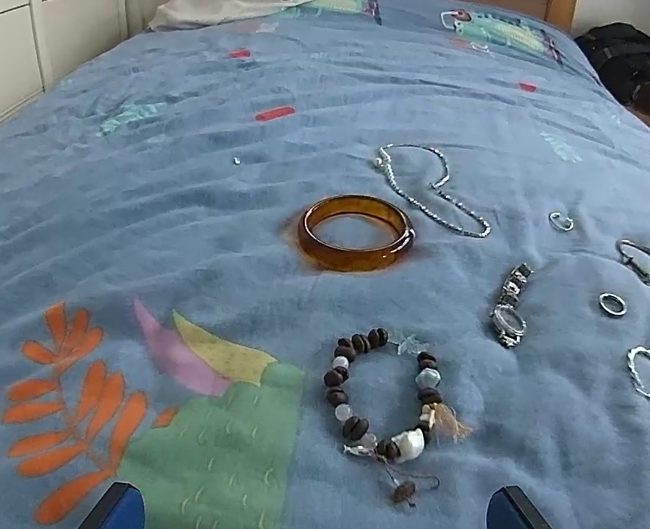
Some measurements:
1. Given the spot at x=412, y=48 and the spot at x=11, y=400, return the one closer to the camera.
spot at x=11, y=400
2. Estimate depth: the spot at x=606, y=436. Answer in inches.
7.3
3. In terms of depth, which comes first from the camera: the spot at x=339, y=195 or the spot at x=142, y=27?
spot at x=339, y=195
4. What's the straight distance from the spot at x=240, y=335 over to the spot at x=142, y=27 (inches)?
77.5
